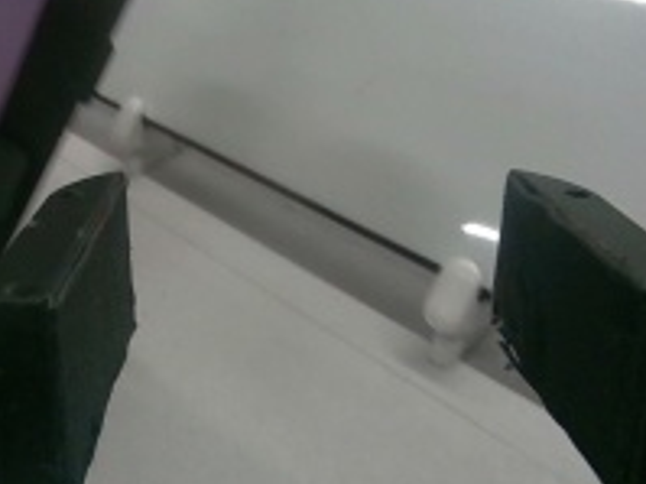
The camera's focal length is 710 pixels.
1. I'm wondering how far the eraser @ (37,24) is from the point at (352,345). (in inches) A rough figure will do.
About 6 in apart.
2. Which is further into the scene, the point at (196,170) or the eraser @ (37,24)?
It would be the point at (196,170).
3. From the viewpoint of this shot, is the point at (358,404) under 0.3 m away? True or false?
true
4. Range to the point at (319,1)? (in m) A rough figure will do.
It's roughly 0.26 m from the lens.
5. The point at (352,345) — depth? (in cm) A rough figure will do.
Close to 24 cm.
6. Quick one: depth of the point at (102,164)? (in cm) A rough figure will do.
The camera is 33 cm from the point at (102,164).
